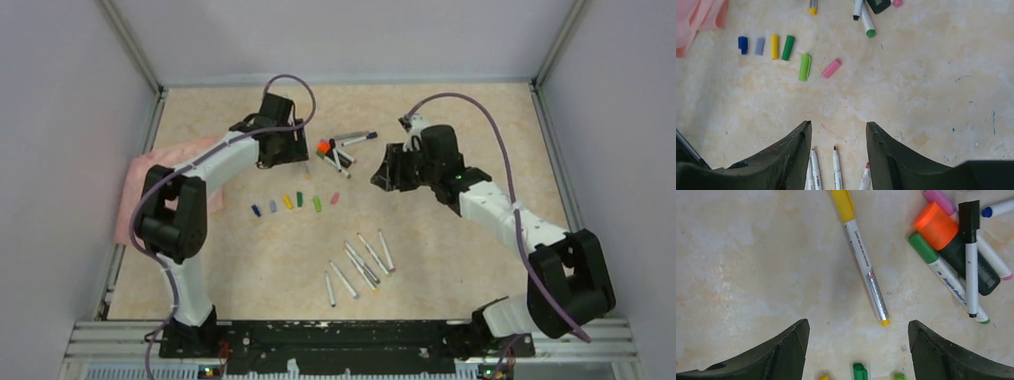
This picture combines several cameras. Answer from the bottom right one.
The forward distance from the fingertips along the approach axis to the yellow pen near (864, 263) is 6.1 centimetres.
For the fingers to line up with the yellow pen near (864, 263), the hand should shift 0.4 centimetres to the right.
